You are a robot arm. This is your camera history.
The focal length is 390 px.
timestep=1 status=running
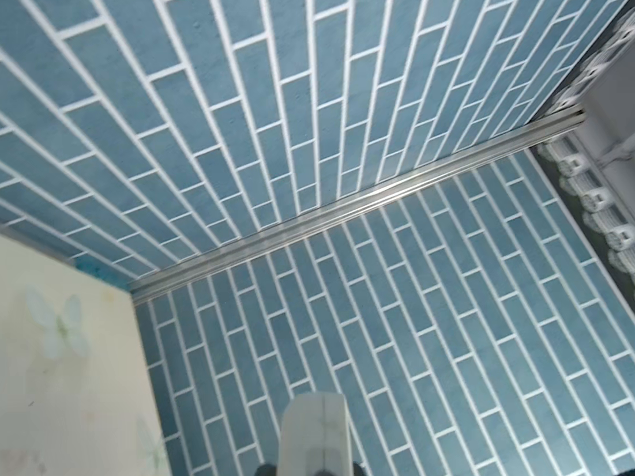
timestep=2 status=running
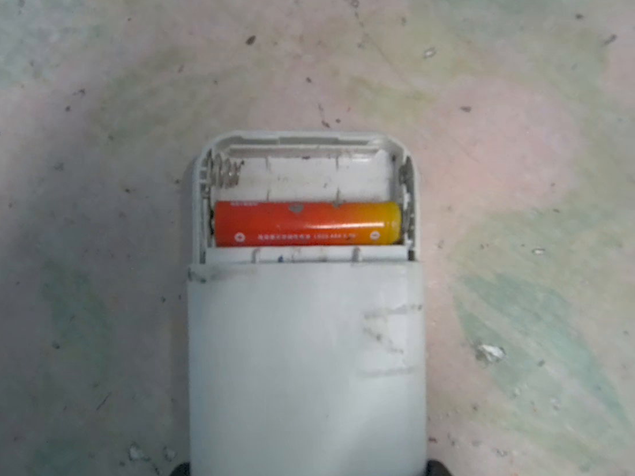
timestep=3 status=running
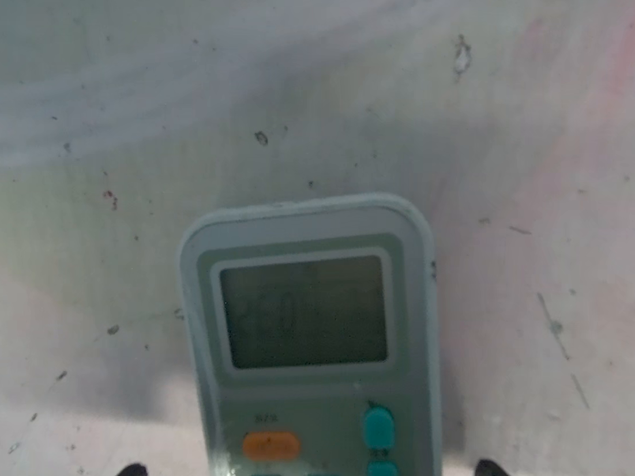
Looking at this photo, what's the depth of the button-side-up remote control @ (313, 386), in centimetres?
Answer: 8.6
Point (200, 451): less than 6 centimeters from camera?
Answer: no
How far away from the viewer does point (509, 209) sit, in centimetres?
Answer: 9.3
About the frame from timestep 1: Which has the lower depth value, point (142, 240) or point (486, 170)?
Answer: point (142, 240)
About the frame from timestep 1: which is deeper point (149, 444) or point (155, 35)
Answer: point (149, 444)
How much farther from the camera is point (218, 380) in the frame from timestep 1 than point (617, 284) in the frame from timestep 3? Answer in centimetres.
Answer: 60.1
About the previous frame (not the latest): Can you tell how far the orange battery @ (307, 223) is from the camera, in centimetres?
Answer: 9.3
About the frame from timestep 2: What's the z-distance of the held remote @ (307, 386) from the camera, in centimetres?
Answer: 8.4
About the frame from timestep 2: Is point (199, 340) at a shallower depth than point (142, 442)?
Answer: yes
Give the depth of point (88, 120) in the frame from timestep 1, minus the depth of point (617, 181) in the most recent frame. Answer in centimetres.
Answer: 28.4
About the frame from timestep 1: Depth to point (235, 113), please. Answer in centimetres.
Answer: 44.3
